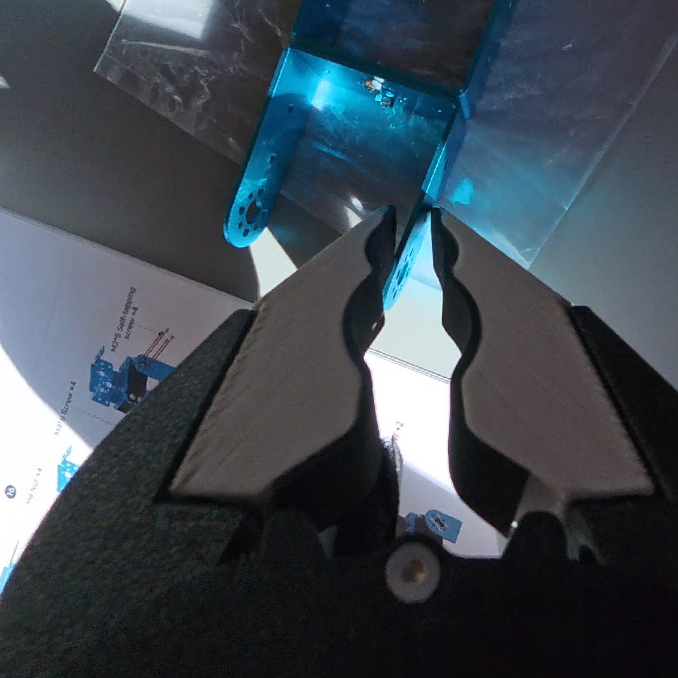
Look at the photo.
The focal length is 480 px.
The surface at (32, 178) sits 8.0 inches from the camera.
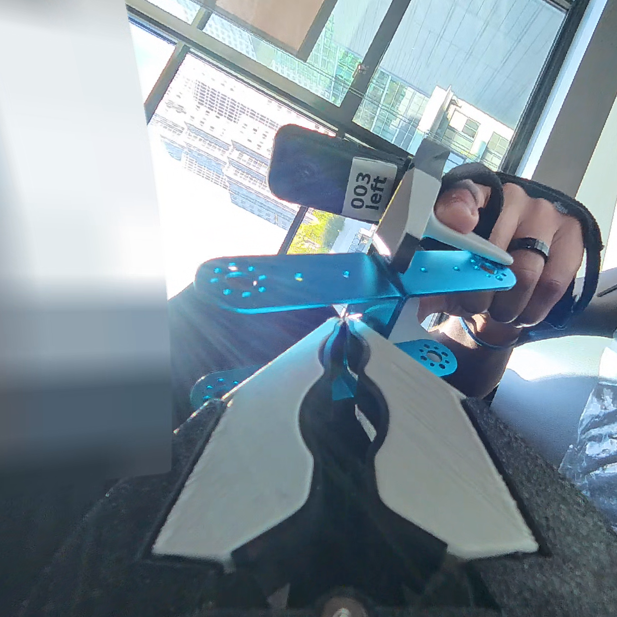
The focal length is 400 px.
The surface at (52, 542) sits 9.0 inches from the camera.
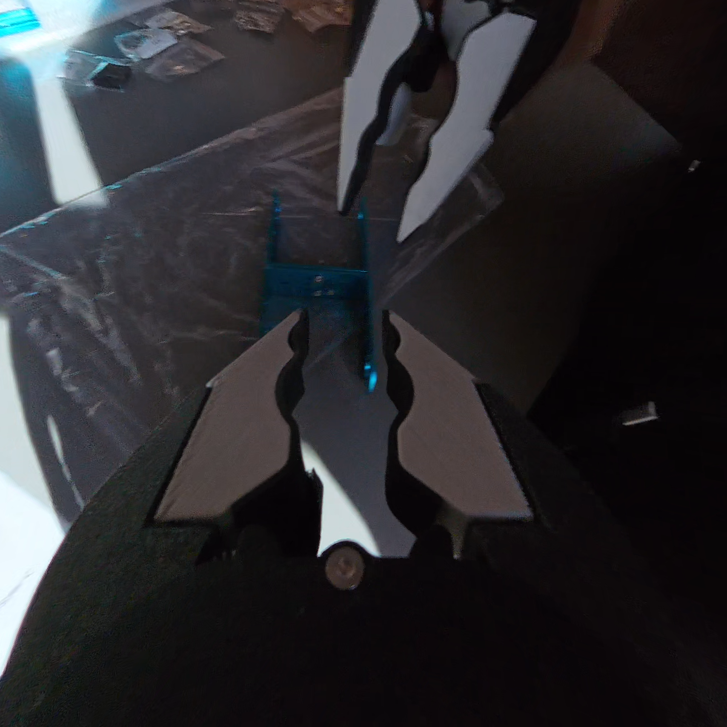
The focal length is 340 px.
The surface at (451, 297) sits 8.6 inches from the camera.
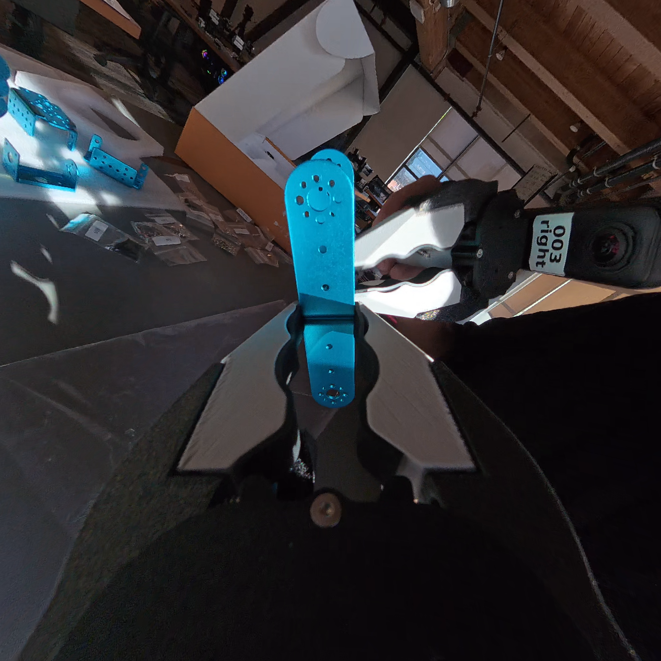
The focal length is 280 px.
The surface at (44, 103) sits 11.8 inches from the camera.
